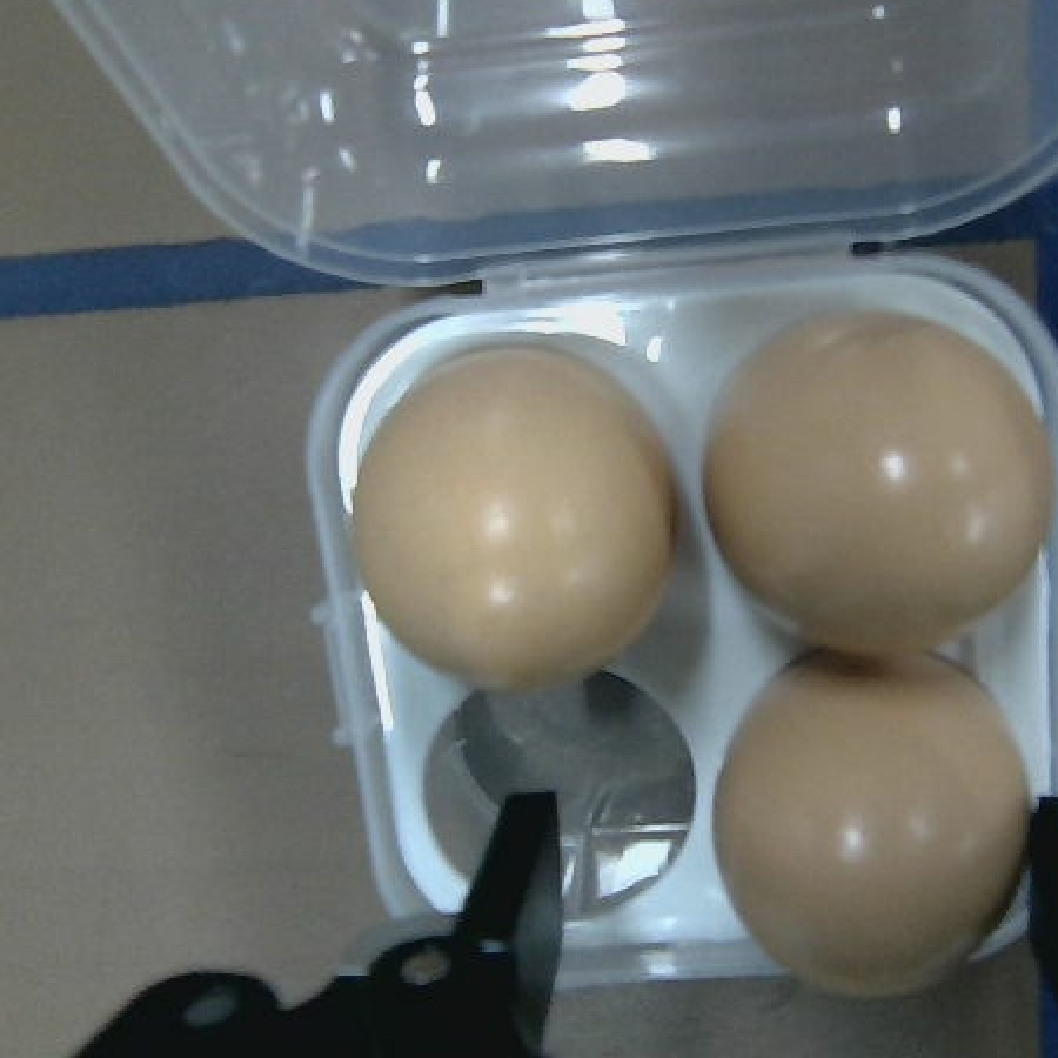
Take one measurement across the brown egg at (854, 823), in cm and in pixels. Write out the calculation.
Physical size ≈ 4.0 cm
Opposite edges: (715, 817), (1025, 831)
Apparent size = √((1025 − 715)² + (831 − 817)²) = 310 px
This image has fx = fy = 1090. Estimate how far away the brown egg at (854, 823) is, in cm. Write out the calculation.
Depth = focal length × physical size / apparent size = 1090 × 4.0 / 310 = 14.1 cm
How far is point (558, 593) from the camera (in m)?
0.125
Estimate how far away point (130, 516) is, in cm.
18.8
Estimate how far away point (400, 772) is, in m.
0.162
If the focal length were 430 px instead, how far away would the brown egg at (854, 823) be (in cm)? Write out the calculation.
Depth = focal length × physical size / apparent size = 430 × 4.0 / 310 = 5.5 cm
